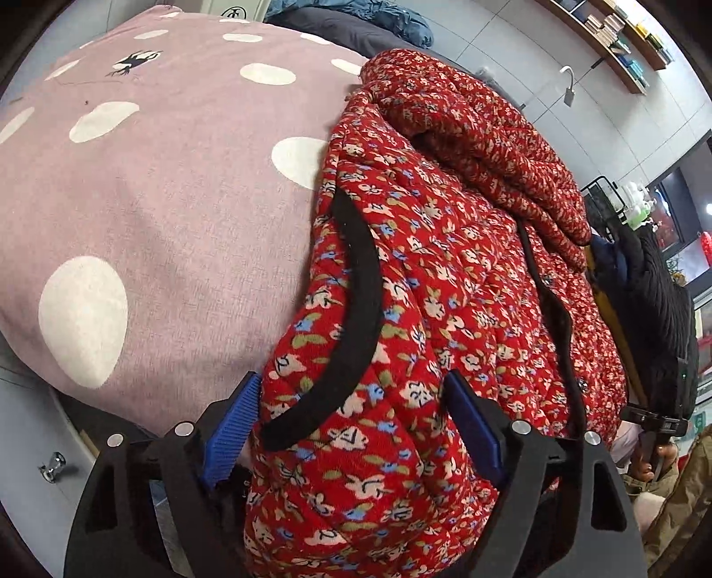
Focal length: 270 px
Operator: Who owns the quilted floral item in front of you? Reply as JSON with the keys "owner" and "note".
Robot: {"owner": null, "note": "The photo can't show who owns it."}
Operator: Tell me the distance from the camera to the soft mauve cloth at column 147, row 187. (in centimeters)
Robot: I'd say 12.1 centimeters.
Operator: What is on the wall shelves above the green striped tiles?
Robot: The wall tiles are plain pale grey, not green striped.
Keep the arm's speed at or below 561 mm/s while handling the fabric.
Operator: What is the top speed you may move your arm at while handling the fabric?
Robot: The arm may move at up to 561 mm/s while handling the fabric.
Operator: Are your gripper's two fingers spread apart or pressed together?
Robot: Spread apart.
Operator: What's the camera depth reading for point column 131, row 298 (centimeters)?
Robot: Around 9.9 centimeters.
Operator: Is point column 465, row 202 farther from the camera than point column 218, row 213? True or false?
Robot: True.
